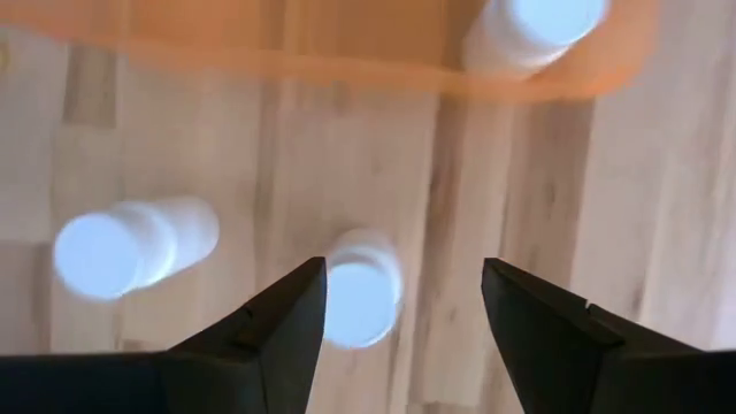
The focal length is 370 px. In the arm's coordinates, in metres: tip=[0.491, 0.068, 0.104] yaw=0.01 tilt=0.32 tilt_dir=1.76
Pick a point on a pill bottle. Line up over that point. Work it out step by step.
Pill bottle: at (359, 286)
Going straight down, the gripper lands at: (404, 231)
Gap right in the picture ≈ -0.019 m
Gap up in the picture ≈ -0.015 m
Picture right, in the arm's axes = (cos(yaw), sin(yaw)) = (cos(0.01), sin(0.01)) = (1.000, 0.010)
Picture up, in the arm's axes = (-sin(yaw), cos(yaw)) = (-0.010, 1.000)
Move = gap right × picture right + gap up × picture up = -0.019 × (1.000, 0.010) + (-0.015) × (-0.010, 1.000) = (-0.019, -0.015) m
New position = tip + move = (0.491, 0.068) + (-0.019, -0.015) = (0.472, 0.053) m
Length of the move = √((-0.019)² + (-0.015)²) = 0.024 m
Lined up to begin with (within 0.02 m)? 0.024 ≥ 0.02, so no
